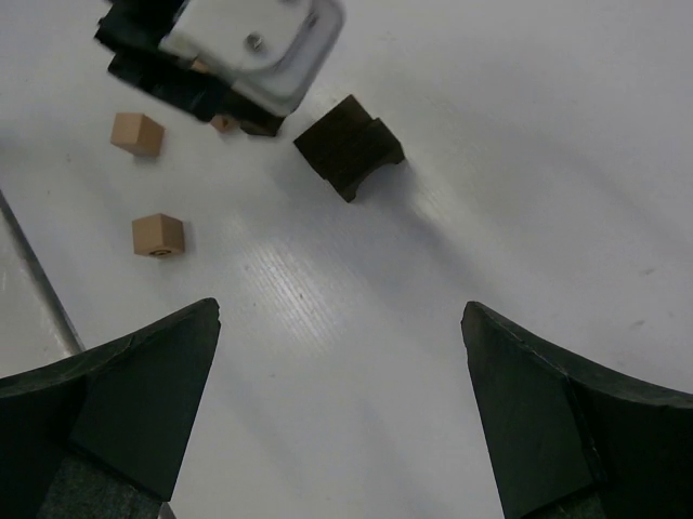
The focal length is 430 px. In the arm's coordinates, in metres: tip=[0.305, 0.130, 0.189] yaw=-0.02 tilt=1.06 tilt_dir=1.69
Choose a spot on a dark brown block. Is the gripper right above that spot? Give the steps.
Dark brown block: at (348, 145)
Spot straight below the gripper: (407, 320)
Gap right in the image: about -0.038 m
Gap up in the image: about 0.128 m
Image right, in the arm's axes = (cos(yaw), sin(yaw)) = (cos(-0.02), sin(-0.02)) = (1.000, -0.020)
Image up, in the arm's axes = (-sin(yaw), cos(yaw)) = (0.020, 1.000)
Move = gap right * image right + gap up * image up = -0.038 * (1.000, -0.020) + 0.128 * (0.020, 1.000) = (-0.035, 0.129) m
New position = tip + move = (0.305, 0.130) + (-0.035, 0.129) = (0.270, 0.259) m
Length of the move = sqrt((-0.035)^2 + 0.129^2) = 0.134 m
Lined up (within 0.02 m)? 0.134 >= 0.02, so no
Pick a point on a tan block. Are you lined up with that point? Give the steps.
Tan block: at (157, 233)
Spot straight below the gripper: (407, 320)
Gap right in the image: about -0.203 m
Gap up in the image: about 0.071 m
Image right, in the arm's axes = (cos(yaw), sin(yaw)) = (cos(-0.02), sin(-0.02)) = (1.000, -0.020)
Image up, in the arm's axes = (-sin(yaw), cos(yaw)) = (0.020, 1.000)
Move = gap right * image right + gap up * image up = -0.203 * (1.000, -0.020) + 0.071 * (0.020, 1.000) = (-0.202, 0.075) m
New position = tip + move = (0.305, 0.130) + (-0.202, 0.075) = (0.103, 0.205) m
Length of the move = sqrt((-0.202)^2 + 0.075^2) = 0.215 m
Lined up (within 0.02 m)? 0.215 >= 0.02, so no
